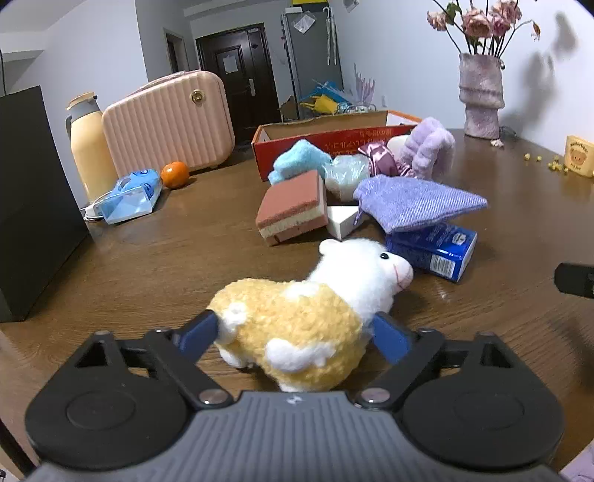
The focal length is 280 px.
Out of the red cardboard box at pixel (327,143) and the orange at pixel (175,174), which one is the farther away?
orange
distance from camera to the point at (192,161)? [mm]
588
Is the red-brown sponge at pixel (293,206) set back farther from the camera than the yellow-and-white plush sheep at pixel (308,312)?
yes
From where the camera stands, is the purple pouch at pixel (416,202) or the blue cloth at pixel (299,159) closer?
purple pouch
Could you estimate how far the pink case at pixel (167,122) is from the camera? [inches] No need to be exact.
21
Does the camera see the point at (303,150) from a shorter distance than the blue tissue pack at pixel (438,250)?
no
